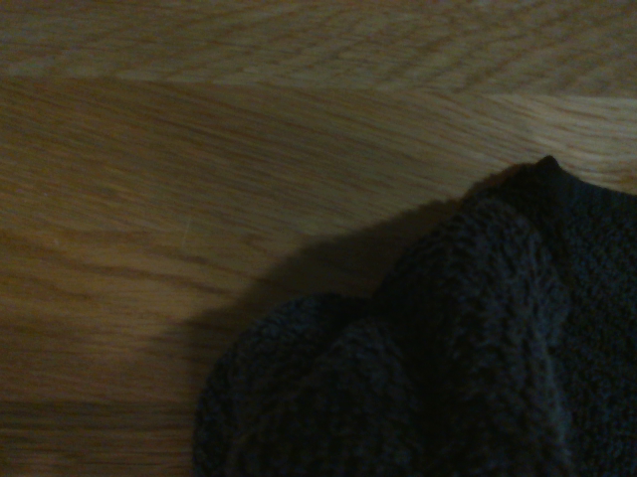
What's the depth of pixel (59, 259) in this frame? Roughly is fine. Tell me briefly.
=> I'd estimate 17 centimeters.
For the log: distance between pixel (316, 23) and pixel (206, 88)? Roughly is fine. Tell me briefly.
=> 4 centimeters
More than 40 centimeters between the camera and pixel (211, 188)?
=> No
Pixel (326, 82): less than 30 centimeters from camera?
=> Yes
